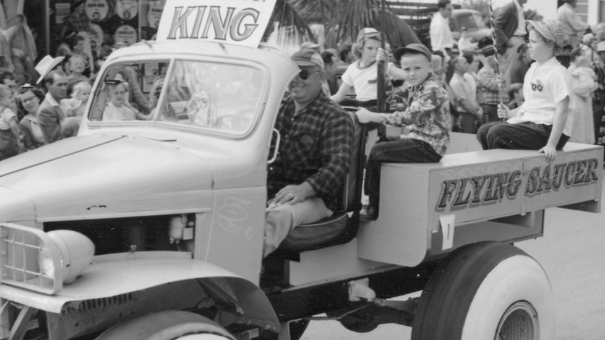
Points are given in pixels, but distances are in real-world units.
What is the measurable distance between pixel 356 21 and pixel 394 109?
720cm

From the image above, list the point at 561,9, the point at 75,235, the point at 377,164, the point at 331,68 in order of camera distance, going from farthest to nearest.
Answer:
the point at 561,9
the point at 331,68
the point at 377,164
the point at 75,235

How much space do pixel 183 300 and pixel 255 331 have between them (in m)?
0.42

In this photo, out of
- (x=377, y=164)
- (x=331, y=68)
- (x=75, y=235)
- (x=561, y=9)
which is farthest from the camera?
(x=561, y=9)

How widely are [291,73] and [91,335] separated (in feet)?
5.34

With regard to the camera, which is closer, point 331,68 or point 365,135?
point 365,135

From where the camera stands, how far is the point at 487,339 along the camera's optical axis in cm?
559

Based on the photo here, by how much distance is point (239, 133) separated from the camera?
17.1 ft

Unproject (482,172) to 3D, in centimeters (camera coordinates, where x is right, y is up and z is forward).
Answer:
(95, -1, 589)

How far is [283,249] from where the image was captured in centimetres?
553

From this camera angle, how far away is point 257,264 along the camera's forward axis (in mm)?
5136

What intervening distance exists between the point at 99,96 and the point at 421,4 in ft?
55.7

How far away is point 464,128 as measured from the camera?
1452 cm

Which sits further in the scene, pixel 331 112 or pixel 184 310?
pixel 331 112

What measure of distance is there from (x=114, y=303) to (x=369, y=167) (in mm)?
1759

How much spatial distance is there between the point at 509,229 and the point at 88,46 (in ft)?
39.1

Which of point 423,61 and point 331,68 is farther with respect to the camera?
point 331,68

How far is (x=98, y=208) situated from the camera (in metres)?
4.50

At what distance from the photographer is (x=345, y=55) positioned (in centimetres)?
1646

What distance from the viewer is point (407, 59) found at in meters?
6.22

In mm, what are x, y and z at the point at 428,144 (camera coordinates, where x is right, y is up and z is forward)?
(684, 136, 6027)

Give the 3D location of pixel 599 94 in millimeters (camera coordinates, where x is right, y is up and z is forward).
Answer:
(4581, 1157, 17255)

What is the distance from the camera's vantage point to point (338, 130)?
567 centimetres
